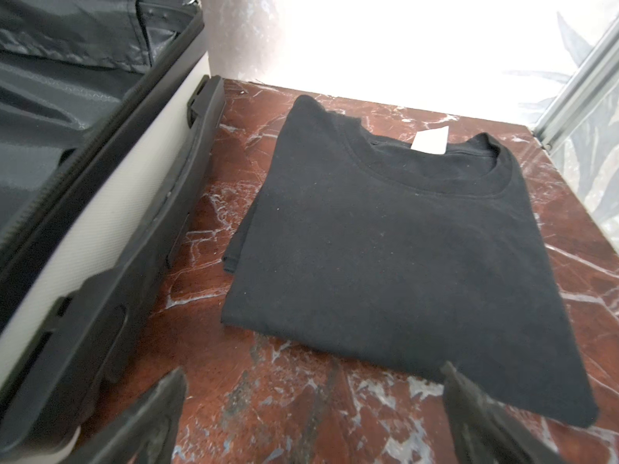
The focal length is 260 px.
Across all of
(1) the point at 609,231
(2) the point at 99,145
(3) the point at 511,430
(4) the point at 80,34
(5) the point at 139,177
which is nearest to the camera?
(3) the point at 511,430

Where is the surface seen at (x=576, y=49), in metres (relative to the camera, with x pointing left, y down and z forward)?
(-0.346, -0.222, 0.341)

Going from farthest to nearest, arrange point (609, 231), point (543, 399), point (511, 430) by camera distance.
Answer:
point (609, 231) → point (543, 399) → point (511, 430)

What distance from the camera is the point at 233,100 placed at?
336 millimetres

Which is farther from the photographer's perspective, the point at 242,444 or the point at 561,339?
the point at 561,339

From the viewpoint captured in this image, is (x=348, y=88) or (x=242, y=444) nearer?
(x=242, y=444)

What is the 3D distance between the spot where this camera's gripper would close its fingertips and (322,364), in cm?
7.2

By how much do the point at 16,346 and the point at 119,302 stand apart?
1.10 inches

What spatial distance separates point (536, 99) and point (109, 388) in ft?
1.875

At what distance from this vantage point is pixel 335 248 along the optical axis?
0.611 ft

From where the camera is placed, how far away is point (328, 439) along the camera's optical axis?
5.46 inches

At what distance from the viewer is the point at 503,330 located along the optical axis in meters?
0.164

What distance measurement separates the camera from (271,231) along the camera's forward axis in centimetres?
19.2

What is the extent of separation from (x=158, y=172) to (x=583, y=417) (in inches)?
10.70

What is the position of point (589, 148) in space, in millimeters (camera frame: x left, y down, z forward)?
(-378, -106, 354)

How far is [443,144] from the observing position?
25.6cm

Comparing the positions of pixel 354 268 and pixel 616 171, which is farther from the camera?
pixel 616 171

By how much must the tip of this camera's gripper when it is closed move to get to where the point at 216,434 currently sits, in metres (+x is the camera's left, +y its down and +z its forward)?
(0.047, 0.047, 0.041)

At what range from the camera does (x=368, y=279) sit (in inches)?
6.87

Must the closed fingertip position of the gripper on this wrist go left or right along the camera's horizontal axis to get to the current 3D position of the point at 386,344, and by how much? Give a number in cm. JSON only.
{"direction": "right", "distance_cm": 4.7}

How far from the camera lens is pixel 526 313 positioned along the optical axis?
17.2 cm

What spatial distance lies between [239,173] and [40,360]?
19.8cm

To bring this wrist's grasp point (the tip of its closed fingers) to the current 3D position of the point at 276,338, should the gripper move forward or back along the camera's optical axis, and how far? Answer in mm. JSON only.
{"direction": "forward", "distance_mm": 73}

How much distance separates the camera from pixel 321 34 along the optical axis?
1.173 feet

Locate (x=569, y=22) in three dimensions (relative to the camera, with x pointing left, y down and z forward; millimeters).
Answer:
(-320, -242, 324)

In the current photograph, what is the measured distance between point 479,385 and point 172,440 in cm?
15.9

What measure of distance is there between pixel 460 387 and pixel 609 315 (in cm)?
21.9
